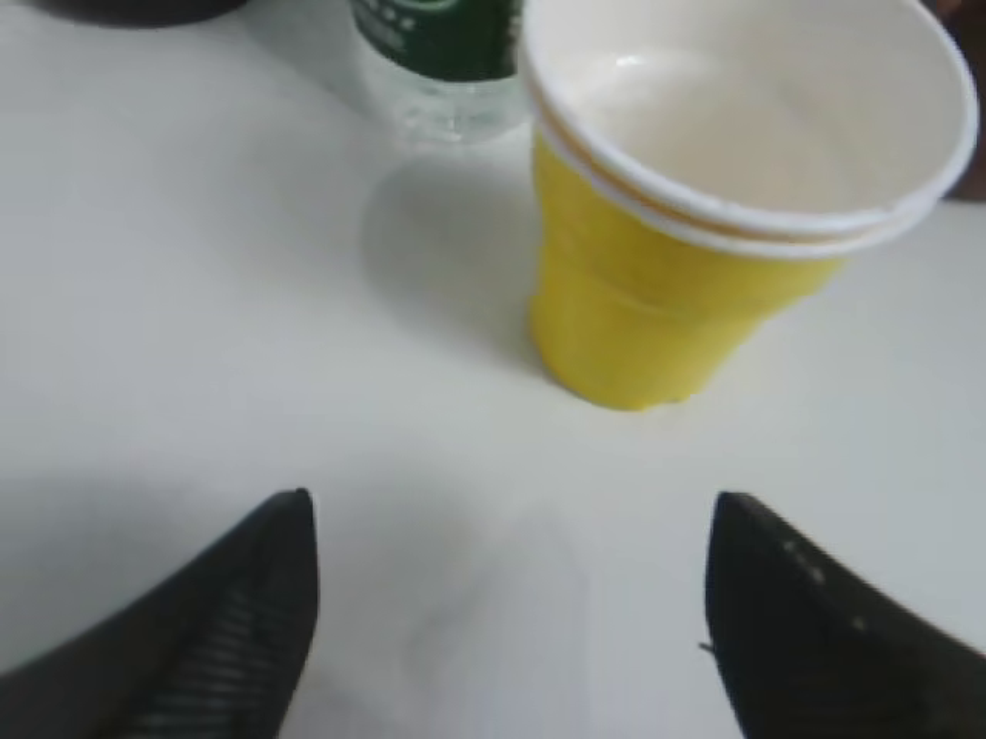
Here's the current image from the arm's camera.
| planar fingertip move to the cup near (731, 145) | Right by 1.6 in and up by 2.3 in. |
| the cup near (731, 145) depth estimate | 5.7 in. |
